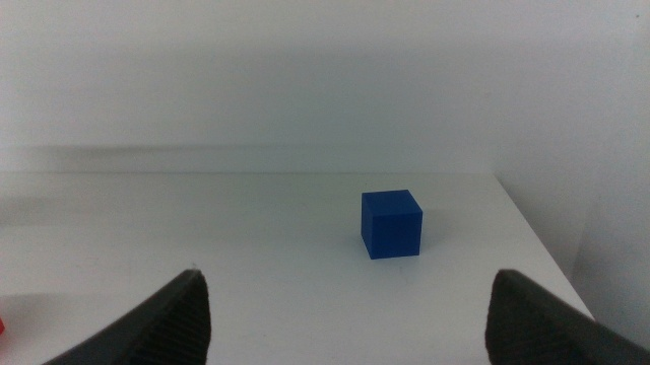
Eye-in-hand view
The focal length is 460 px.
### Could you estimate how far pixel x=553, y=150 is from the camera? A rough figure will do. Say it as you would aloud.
twenty-five inches

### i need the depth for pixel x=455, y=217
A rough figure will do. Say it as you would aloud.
twenty-one inches

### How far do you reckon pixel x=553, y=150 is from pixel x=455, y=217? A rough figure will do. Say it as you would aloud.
eight inches

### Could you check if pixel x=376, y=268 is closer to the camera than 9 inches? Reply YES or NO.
NO

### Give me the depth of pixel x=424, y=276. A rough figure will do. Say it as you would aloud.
seventeen inches

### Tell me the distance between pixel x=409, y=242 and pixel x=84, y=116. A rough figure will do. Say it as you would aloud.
eighteen inches

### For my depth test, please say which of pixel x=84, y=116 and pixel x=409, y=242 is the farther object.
pixel x=84, y=116

